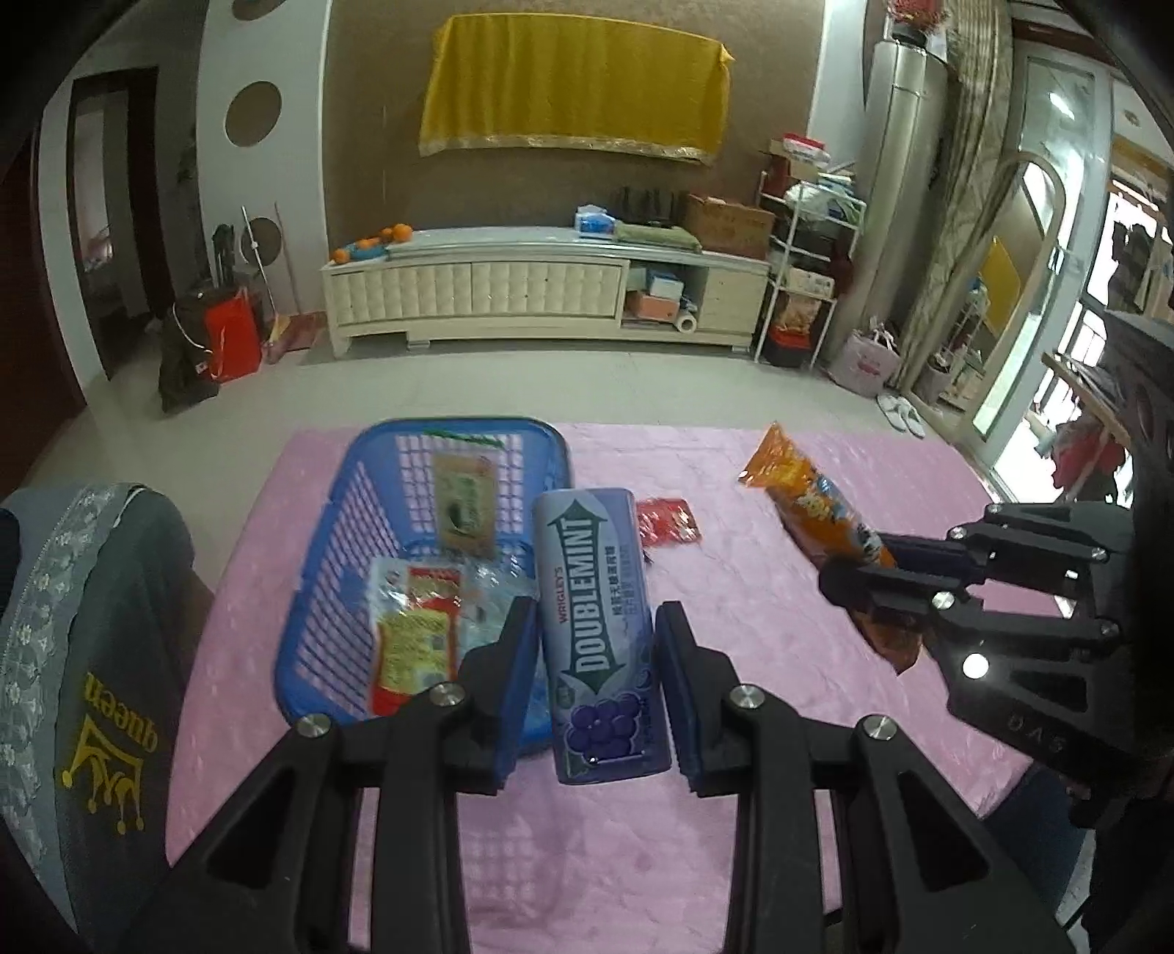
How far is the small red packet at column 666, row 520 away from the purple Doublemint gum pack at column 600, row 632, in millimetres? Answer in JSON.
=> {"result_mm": 377}
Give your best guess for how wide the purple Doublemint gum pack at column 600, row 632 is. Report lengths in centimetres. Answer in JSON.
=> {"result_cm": 2.6}
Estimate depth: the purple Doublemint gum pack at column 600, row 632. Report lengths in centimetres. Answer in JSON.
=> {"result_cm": 10.0}
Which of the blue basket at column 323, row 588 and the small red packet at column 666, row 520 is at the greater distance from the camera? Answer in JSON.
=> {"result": "small red packet"}
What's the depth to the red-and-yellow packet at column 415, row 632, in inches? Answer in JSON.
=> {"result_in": 12.8}
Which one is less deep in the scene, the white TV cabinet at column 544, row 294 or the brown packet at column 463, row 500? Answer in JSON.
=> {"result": "brown packet"}
